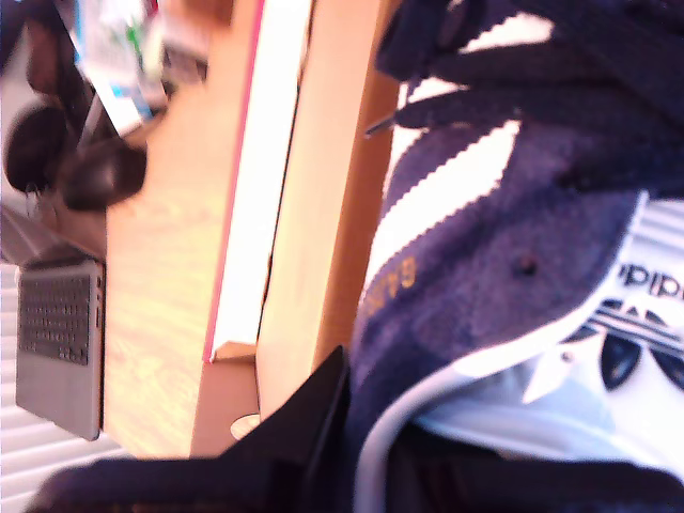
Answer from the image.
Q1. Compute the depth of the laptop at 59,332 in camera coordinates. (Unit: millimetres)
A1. 705mm.

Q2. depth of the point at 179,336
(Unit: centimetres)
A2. 51.4cm.

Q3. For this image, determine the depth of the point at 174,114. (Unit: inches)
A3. 21.7in.

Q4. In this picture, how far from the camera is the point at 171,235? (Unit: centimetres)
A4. 53.9cm.

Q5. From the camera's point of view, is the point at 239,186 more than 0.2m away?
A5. Yep.

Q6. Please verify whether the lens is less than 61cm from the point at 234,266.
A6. Yep.

